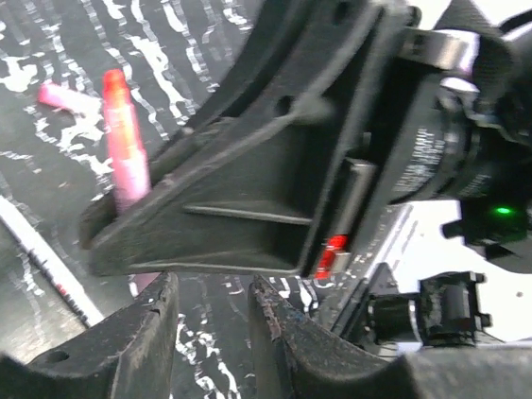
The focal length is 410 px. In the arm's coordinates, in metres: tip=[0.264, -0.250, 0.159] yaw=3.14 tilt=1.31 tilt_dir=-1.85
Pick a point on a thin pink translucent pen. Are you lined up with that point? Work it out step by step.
Thin pink translucent pen: pixel (126, 148)
Spot straight below the gripper: (42, 312)
Offset right in the image ~ -0.044 m (as if seen from straight overhead; perspective puts the point's pixel right of the landing spot)
Offset up in the image ~ 0.034 m
Image right, in the arm's axes = (cos(yaw), sin(yaw)) = (cos(3.14), sin(3.14)) = (-1.000, 0.002)
Image up, in the arm's axes = (-sin(yaw), cos(yaw)) = (-0.002, -1.000)
Move = offset right * image right + offset up * image up = -0.044 * (-1.000, 0.002) + 0.034 * (-0.002, -1.000) = (0.044, -0.034) m
Target = tip + move = (0.264, -0.250) + (0.044, -0.034) = (0.308, -0.284) m
Length of the move = sqrt(0.044**2 + (-0.034)**2) = 0.056 m
Lined up (within 0.02 m)? 0.056 >= 0.02, so no
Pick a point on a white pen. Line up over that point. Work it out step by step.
White pen: pixel (34, 245)
Spot straight below the gripper: (42, 312)
Offset right in the image ~ -0.013 m
Offset up in the image ~ 0.039 m
Image right, in the arm's axes = (cos(yaw), sin(yaw)) = (cos(3.14), sin(3.14)) = (-1.000, 0.002)
Image up, in the arm's axes = (-sin(yaw), cos(yaw)) = (-0.002, -1.000)
Move = offset right * image right + offset up * image up = -0.013 * (-1.000, 0.002) + 0.039 * (-0.002, -1.000) = (0.013, -0.039) m
Target = tip + move = (0.264, -0.250) + (0.013, -0.039) = (0.277, -0.289) m
Length of the move = sqrt(0.013**2 + (-0.039)**2) = 0.041 m
Lined up before moving (within 0.02 m)? 0.041 >= 0.02, so no
